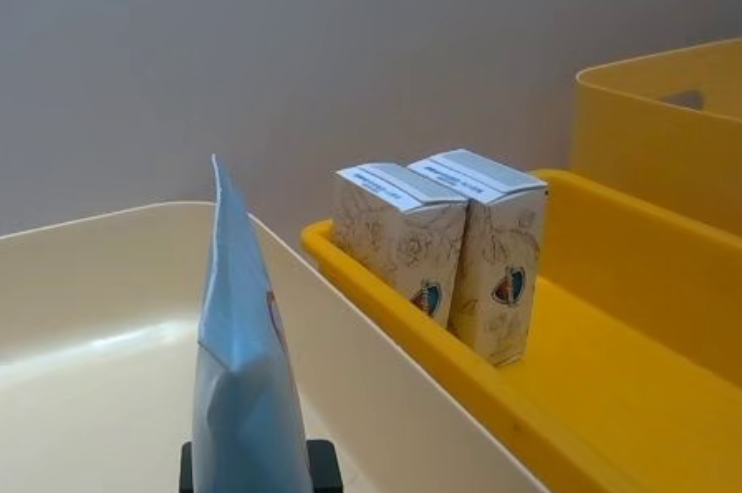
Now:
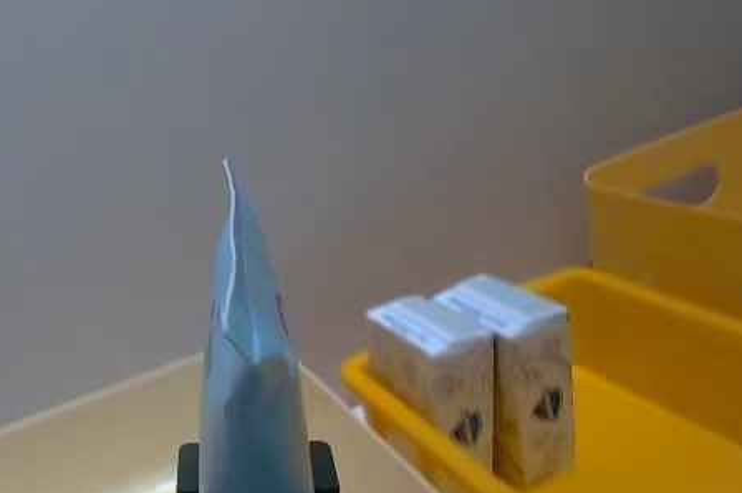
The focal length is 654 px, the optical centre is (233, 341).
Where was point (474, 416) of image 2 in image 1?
[434, 287]
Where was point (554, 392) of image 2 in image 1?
[517, 274]
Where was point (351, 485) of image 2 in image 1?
[297, 350]
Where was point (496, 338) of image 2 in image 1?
[470, 204]
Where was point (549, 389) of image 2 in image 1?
[513, 269]
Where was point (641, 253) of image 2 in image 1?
[621, 158]
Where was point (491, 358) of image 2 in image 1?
[461, 225]
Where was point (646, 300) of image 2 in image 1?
[621, 201]
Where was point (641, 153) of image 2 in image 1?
[636, 61]
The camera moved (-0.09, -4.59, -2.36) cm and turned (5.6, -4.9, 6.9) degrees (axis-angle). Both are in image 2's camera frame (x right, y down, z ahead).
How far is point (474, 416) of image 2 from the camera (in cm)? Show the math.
Same point in image 1: (434, 287)
Lens distortion: small
With the camera's turn undone = (434, 287) rotated by (-5.6, 4.9, -6.9) degrees = (491, 323)
Disparity in y = 323 - 416 = -93 px
Pixels from centre = 323 - 341 = -18 px
Depth = (focal length * move down - pixels from centre * move ahead) / disparity = (654 * (-4.59) - (-18) * (-2.36)) / (-93) = (-3001.86 - 42.48) / (-93) = -3044.34 / (-93) = 32.7 cm
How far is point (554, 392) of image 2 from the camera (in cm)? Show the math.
Same point in image 1: (517, 274)
Lens distortion: small
With the camera's turn undone = (517, 274) rotated by (-5.6, 4.9, -6.9) degrees = (577, 298)
Disparity in y = 298 - 392 = -94 px
Pixels from centre = 298 - 341 = -43 px
Depth = (focal length * move down - pixels from centre * move ahead) / disparity = (654 * (-4.59) - (-43) * (-2.36)) / (-94) = (-3001.86 - 101.48) / (-94) = -3103.34 / (-94) = 33.0 cm
